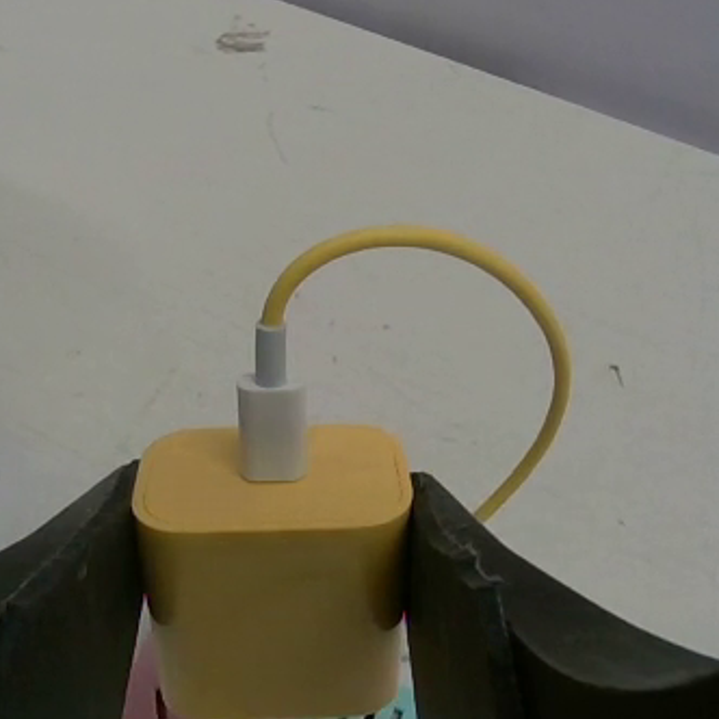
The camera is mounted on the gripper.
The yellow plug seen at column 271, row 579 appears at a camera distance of 0.13 m.
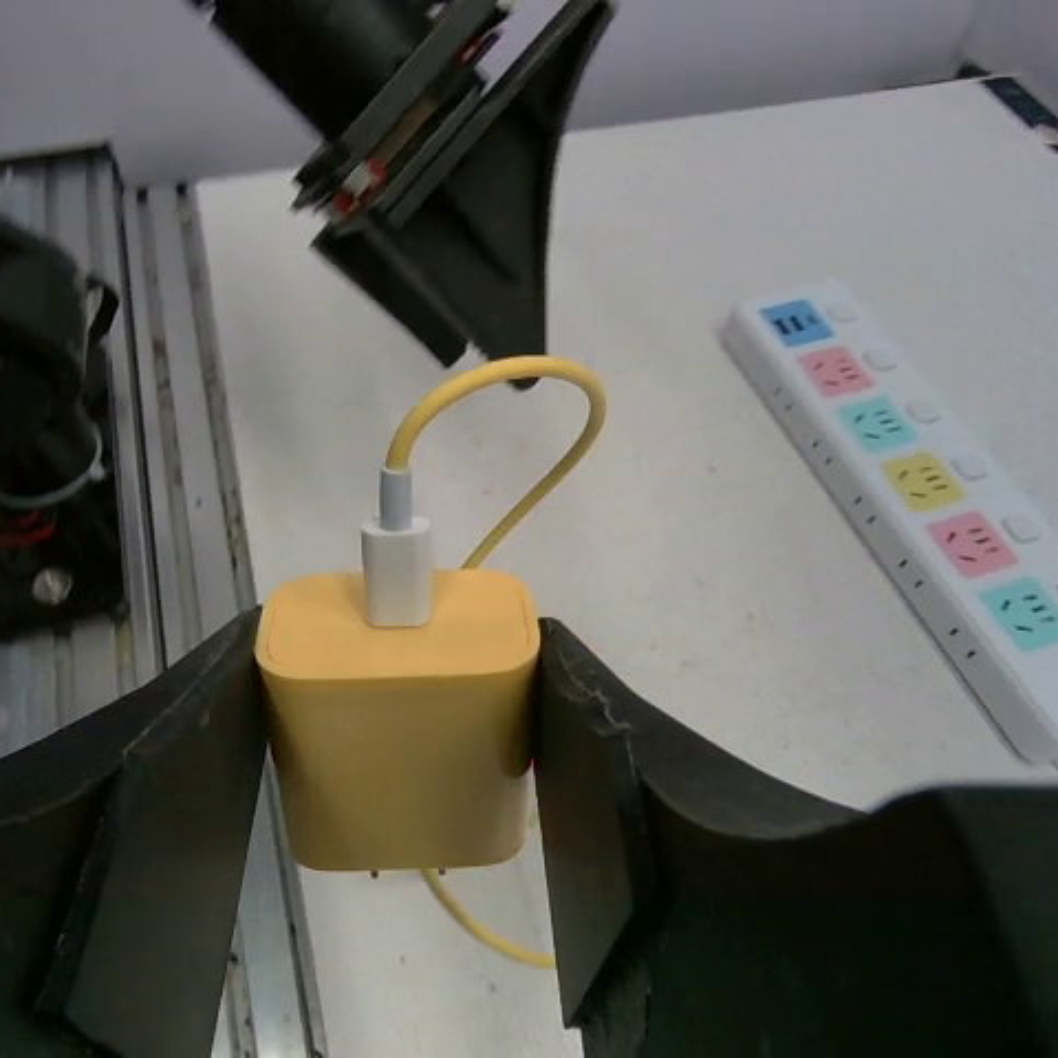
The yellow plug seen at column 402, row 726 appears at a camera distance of 0.13 m.
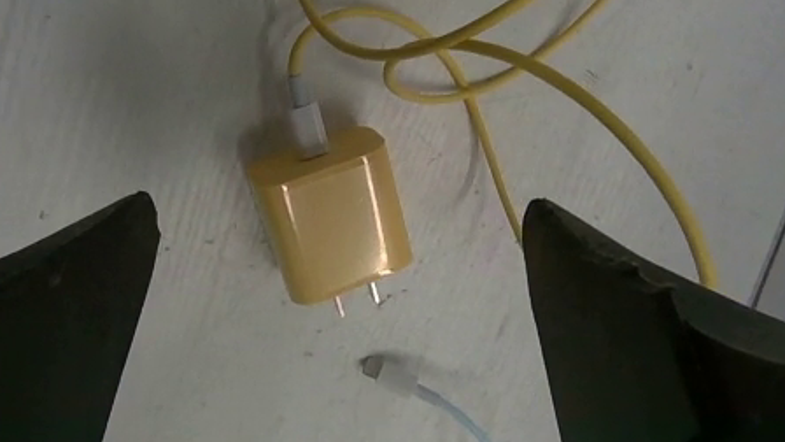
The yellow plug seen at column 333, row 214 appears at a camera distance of 0.21 m.
